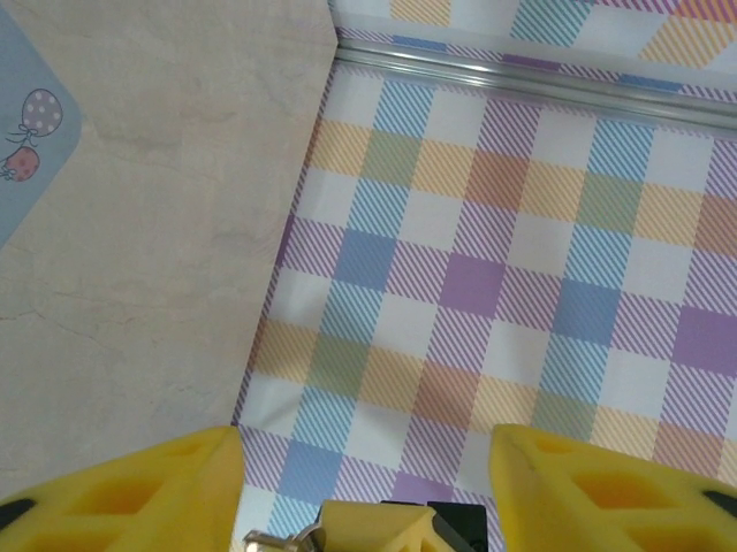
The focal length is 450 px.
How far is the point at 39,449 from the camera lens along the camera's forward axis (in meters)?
0.300

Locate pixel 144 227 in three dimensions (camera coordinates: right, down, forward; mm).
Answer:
(-170, -39, 352)

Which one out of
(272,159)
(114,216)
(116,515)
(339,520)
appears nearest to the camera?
(116,515)

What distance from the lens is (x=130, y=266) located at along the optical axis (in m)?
0.347

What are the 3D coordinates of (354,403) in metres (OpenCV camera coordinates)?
(-0.012, 0.199, 0.717)

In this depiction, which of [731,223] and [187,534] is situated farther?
[731,223]

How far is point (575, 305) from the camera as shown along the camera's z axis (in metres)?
0.697

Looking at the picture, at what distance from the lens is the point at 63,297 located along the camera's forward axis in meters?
0.288

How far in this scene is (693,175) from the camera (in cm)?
69.8

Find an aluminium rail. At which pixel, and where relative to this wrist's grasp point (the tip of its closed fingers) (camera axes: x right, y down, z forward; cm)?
(518, 81), offset (25.1, -35.1, 62.9)

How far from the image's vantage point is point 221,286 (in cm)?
51.4

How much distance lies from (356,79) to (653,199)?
52.1 cm

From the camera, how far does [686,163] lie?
2.301ft

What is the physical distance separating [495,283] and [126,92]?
0.572 metres

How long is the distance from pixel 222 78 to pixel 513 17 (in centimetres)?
43.0

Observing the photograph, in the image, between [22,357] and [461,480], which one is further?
[461,480]

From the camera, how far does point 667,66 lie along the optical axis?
633 mm

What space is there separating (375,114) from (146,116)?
1.661ft
